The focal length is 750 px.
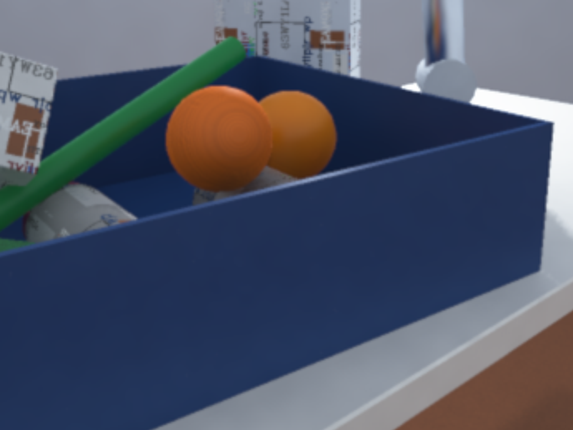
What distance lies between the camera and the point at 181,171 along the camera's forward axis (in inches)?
21.29

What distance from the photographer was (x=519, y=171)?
537mm

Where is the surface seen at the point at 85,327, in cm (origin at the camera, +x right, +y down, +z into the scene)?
(-9.8, 5.5, 37.1)

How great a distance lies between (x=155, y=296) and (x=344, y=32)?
22.85 inches

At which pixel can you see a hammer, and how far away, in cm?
(70, 158), 56.1 cm

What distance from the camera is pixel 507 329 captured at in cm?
52.1

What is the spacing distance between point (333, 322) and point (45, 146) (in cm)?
39.9

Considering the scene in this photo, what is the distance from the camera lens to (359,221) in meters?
0.458

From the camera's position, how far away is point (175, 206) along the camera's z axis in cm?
72.4

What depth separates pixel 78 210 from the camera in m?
0.528

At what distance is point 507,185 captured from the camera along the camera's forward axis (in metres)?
0.533

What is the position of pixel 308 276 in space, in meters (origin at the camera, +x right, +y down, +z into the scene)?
(0.013, 0.036, 0.447)

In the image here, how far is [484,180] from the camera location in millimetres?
516
